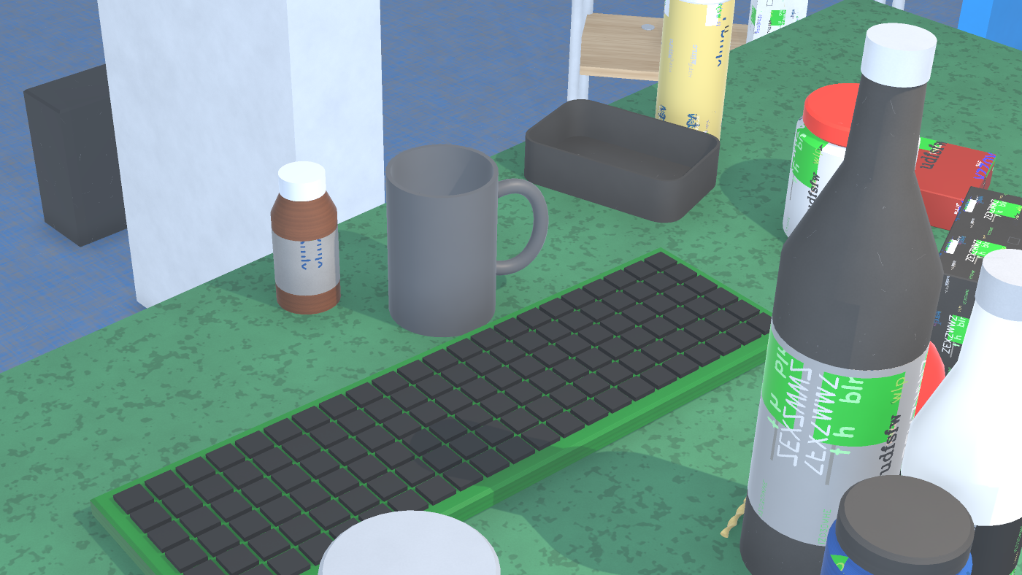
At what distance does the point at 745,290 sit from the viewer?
1.04 metres

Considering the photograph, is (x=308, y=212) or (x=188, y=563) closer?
(x=188, y=563)

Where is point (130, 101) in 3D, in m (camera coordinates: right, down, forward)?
(-0.559, -0.273, 2.225)

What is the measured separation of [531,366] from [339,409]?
0.12m

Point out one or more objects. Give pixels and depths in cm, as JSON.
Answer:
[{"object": "mug", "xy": [450, 238], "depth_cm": 94.3}]

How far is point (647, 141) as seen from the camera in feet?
3.91

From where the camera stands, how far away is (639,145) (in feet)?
3.93

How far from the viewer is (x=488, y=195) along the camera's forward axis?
3.096 feet

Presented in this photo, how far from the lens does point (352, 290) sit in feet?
3.37

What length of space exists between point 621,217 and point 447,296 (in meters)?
0.20

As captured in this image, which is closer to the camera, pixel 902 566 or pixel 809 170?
pixel 902 566

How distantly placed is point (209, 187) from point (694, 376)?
4.432 ft

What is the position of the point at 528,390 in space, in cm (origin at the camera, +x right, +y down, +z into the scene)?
(1.0, 6.2, 90.8)

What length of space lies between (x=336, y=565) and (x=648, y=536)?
0.761 feet

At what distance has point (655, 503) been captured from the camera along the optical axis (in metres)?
0.85

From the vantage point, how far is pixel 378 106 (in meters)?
2.03

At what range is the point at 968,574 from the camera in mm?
637
